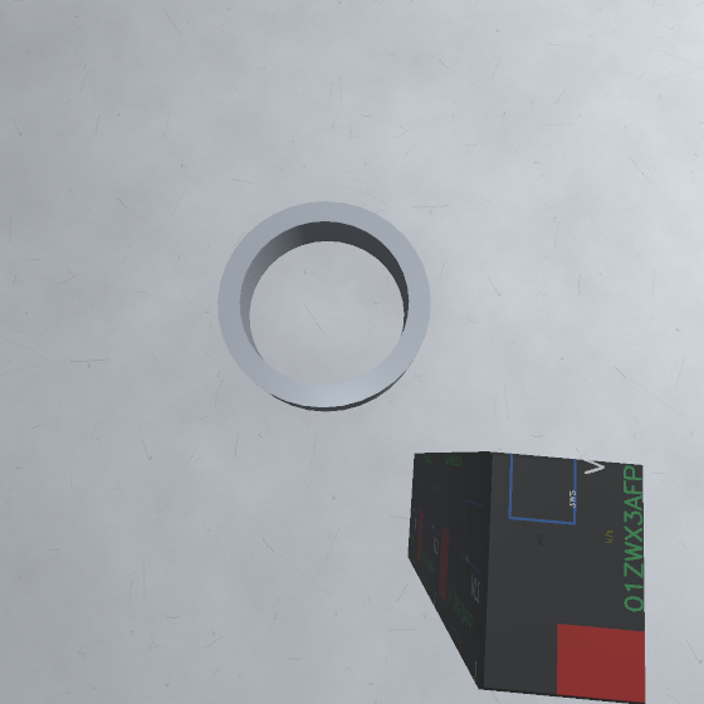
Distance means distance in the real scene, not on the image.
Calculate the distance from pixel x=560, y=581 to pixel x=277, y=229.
7 in

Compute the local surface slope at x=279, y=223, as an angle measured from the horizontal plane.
0°

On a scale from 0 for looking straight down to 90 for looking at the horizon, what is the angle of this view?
11°

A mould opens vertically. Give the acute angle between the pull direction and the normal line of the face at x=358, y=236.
90°

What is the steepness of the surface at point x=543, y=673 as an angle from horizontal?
0°

